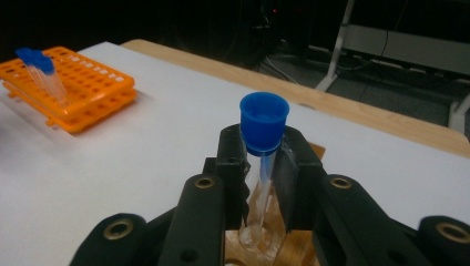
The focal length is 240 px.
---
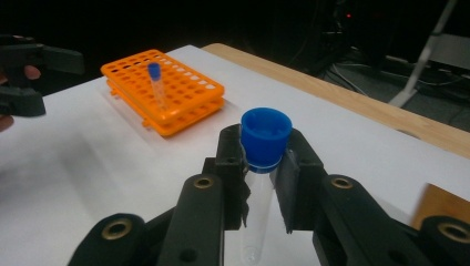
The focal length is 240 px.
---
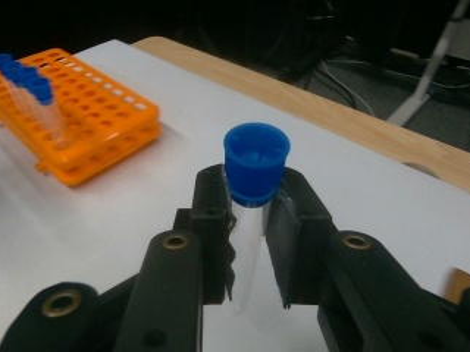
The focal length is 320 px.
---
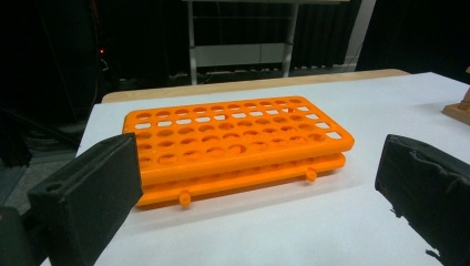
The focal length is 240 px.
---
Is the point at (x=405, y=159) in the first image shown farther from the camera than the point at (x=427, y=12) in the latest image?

no

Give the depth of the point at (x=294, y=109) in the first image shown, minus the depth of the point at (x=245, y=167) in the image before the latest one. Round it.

34 cm

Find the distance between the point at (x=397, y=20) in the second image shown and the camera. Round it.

133 cm

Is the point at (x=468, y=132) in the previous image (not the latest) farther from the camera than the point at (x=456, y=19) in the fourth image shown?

yes

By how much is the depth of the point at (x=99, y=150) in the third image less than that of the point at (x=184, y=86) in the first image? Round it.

16 cm

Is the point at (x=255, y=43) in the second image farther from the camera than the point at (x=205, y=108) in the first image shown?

yes

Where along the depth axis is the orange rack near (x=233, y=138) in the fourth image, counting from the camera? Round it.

26 cm

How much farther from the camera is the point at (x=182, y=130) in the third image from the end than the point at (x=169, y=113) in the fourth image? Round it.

9 cm

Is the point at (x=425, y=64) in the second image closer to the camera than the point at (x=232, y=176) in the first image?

no

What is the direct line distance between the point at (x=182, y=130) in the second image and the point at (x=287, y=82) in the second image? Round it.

27 cm

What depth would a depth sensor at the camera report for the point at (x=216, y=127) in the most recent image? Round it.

27 cm

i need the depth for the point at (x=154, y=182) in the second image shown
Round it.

31 cm

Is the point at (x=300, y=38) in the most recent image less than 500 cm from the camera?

yes

